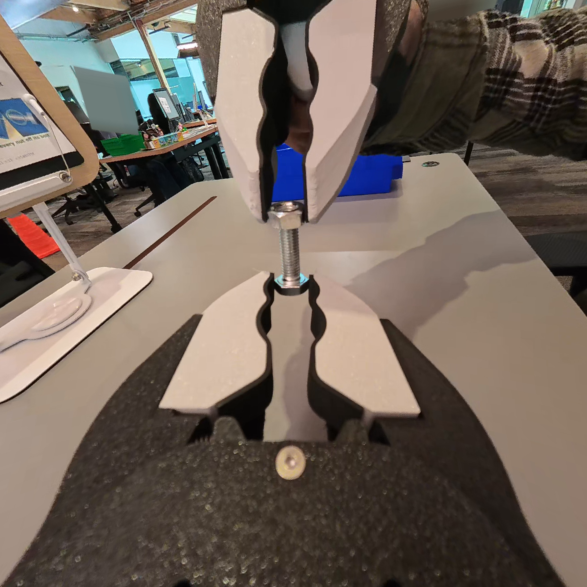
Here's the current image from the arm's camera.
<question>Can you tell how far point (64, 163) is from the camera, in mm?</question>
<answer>309</answer>
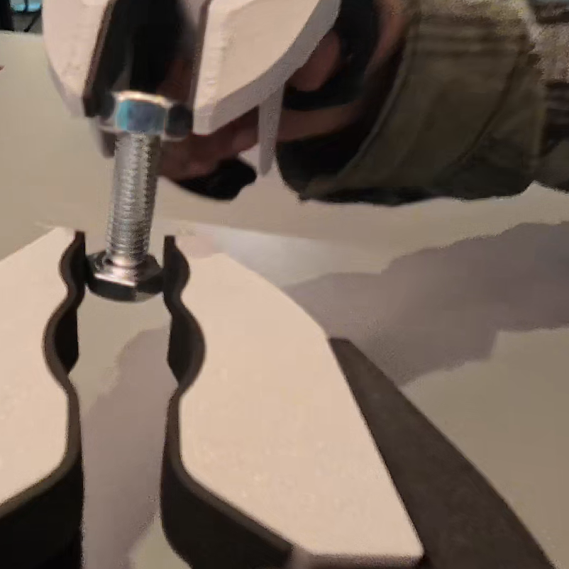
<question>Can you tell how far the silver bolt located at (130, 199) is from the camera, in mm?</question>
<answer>119</answer>
